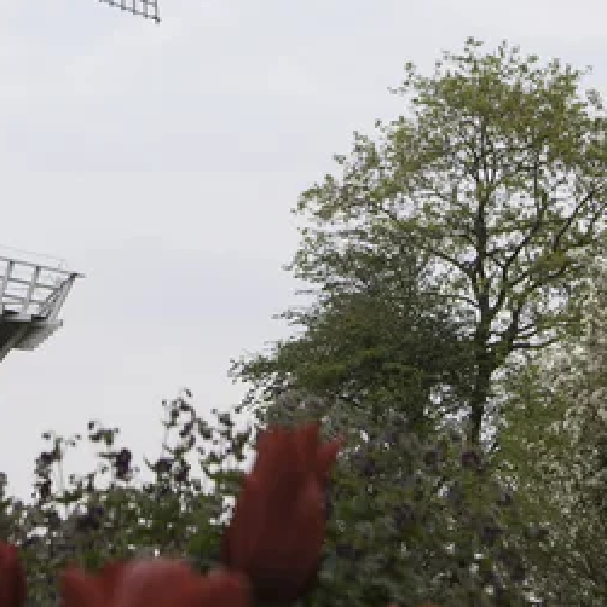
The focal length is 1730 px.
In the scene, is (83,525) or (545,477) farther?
(545,477)

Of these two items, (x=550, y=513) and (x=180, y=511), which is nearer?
(x=180, y=511)

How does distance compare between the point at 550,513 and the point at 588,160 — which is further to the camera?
the point at 588,160

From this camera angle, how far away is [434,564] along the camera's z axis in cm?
640

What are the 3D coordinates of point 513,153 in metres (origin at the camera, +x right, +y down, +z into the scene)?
(3.85, -2.76, 32.10)

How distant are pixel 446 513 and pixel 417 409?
2614cm

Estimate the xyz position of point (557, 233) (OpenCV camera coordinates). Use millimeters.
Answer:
(4562, -1281, 31782)

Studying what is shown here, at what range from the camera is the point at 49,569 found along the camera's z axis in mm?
5341

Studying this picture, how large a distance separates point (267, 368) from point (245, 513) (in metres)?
34.0

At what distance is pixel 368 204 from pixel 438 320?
2.54 meters

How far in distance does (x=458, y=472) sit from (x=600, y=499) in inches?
552

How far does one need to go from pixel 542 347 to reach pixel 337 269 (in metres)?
5.03

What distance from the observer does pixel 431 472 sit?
624cm

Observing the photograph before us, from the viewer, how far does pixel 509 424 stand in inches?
1233

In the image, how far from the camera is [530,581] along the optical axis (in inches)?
273

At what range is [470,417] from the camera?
31516 millimetres

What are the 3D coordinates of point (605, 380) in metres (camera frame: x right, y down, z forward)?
(3.32, 0.84, 19.65)

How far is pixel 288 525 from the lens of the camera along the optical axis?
6.37ft

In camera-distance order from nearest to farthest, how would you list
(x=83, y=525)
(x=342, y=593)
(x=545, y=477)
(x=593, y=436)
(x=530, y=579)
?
1. (x=342, y=593)
2. (x=83, y=525)
3. (x=530, y=579)
4. (x=593, y=436)
5. (x=545, y=477)

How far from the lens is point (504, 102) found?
3209 centimetres

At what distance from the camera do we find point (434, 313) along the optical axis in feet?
109

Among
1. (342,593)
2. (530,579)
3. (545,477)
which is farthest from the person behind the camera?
(545,477)

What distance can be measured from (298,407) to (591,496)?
13932mm
